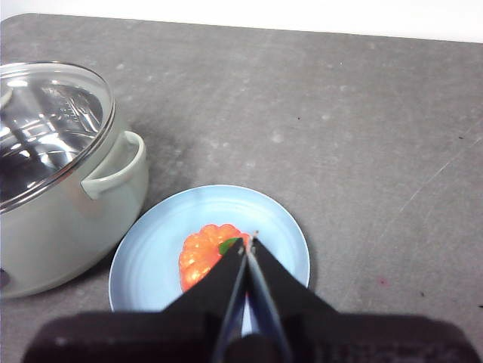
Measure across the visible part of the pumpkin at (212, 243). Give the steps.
Real size ~ 6.6 cm
Opposite edges: (179, 269), (235, 226)
Size in the image = sqrt((235 - 179)**2 + (269 - 226)**2) = 71 px
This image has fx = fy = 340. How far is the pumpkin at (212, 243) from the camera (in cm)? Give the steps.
Depth = focal length * real size / size in the image = 340 * 6.6 / 71 = 31.6 cm
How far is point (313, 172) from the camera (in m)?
0.448
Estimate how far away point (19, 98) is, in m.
0.401
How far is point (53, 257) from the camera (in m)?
0.307
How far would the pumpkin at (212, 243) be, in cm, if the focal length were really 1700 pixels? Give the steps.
Depth = focal length * real size / size in the image = 1700 * 6.6 / 71 = 158.0 cm
